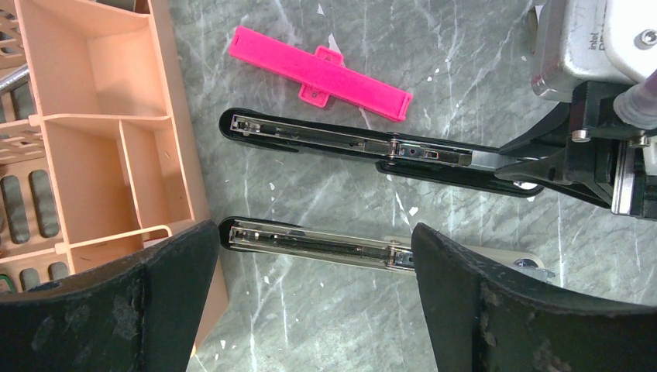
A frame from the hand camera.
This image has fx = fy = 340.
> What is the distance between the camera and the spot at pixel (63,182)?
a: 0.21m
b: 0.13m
a
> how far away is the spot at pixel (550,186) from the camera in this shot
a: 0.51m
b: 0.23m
b
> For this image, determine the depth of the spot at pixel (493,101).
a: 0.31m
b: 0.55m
a
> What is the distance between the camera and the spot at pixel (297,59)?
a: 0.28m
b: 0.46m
a
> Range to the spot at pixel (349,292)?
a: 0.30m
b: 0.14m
a
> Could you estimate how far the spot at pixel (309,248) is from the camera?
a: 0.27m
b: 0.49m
a
